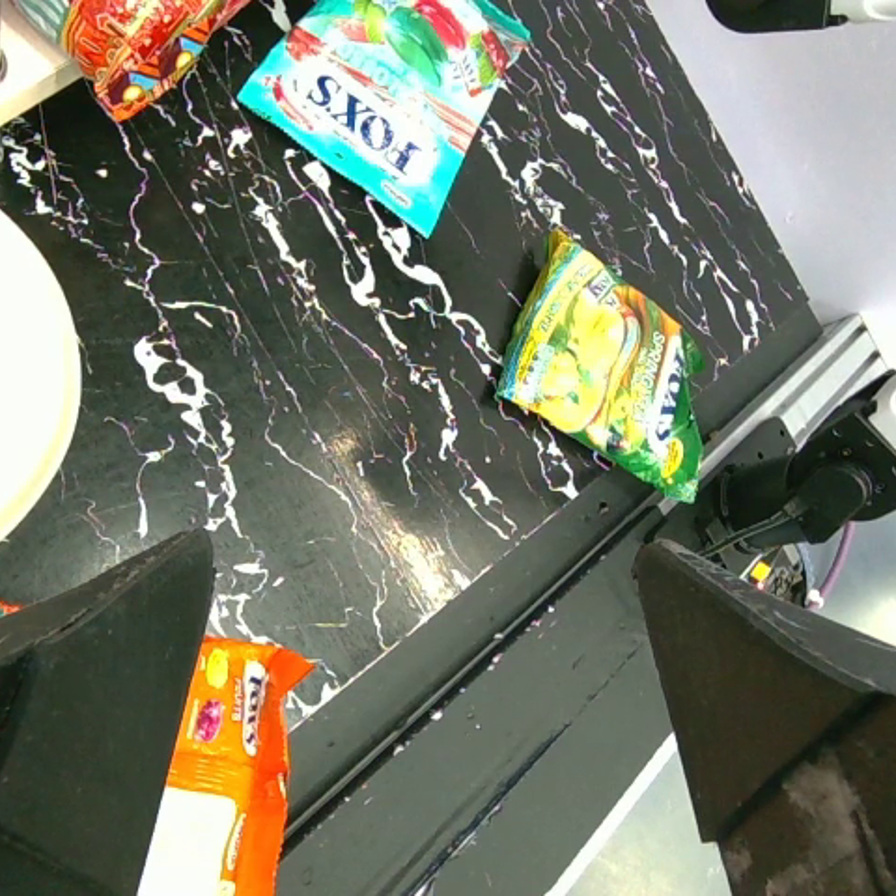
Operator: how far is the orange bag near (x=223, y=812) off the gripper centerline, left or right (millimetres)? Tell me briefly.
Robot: Something like 87mm to the left.
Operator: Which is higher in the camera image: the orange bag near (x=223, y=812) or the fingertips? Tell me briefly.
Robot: The fingertips are higher in the camera image.
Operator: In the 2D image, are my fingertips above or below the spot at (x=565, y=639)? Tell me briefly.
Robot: The fingertips appear above the spot at (x=565, y=639) in the 2D image.
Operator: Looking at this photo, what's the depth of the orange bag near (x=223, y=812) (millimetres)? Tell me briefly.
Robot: Roughly 297mm from the viewpoint.
